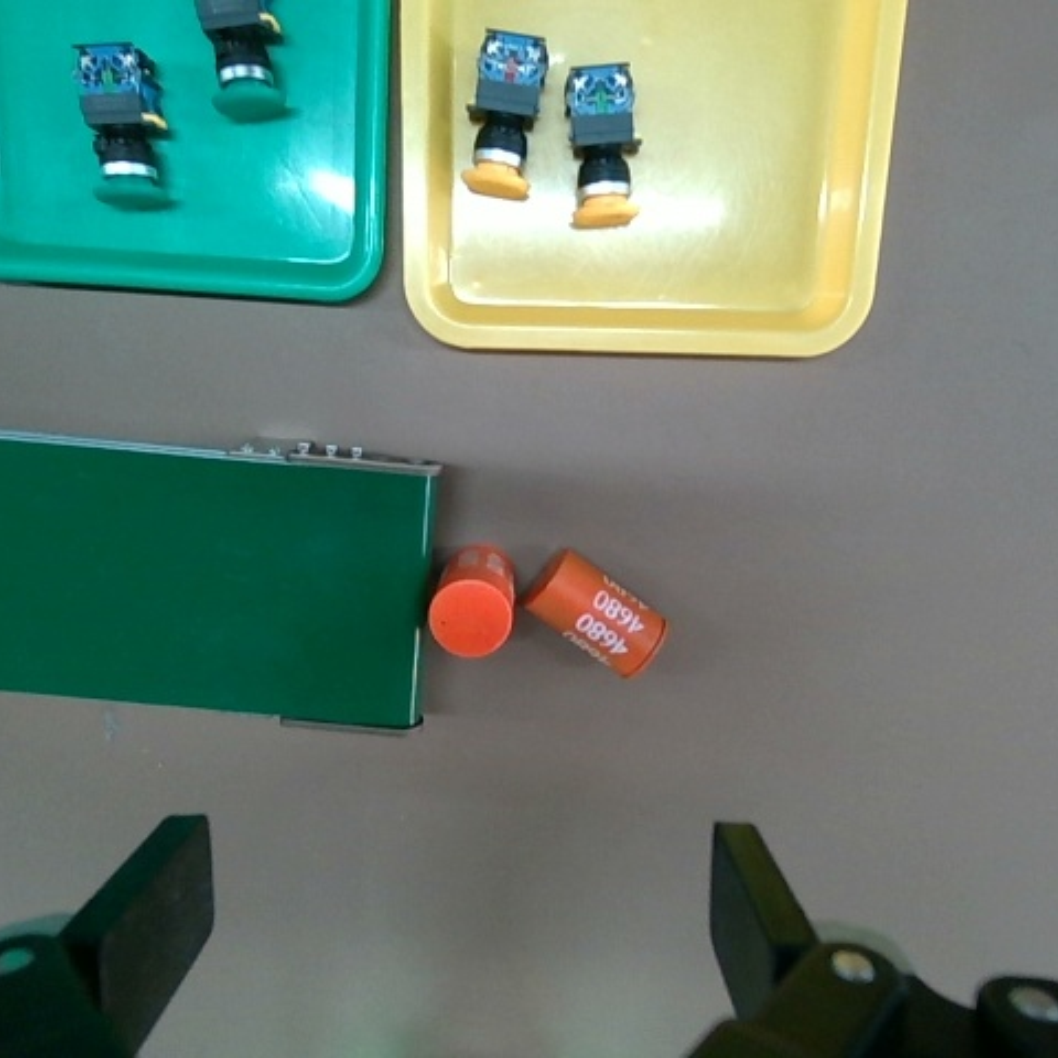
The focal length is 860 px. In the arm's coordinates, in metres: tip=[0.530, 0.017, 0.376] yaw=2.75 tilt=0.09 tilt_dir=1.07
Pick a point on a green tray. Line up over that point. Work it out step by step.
Green tray: at (278, 199)
Spot straight below the gripper: (508, 503)
Error right in the picture ≈ -0.131 m
Error up in the picture ≈ 0.181 m
Picture right, in the arm's axes = (cos(yaw), sin(yaw)) = (cos(2.75), sin(2.75)) = (-0.924, 0.382)
Picture up, in the arm's axes = (-sin(yaw), cos(yaw)) = (-0.382, -0.924)
Move = error right × picture right + error up × picture up = -0.131 × (-0.924, 0.382) + 0.181 × (-0.382, -0.924) = (0.052, -0.217) m
New position = tip + move = (0.530, 0.017) + (0.052, -0.217) = (0.582, -0.200) m
Length of the move = √(0.052² + (-0.217)²) = 0.223 m
Lined up before the move (within 0.02 m)? 0.223 ≥ 0.02, so no
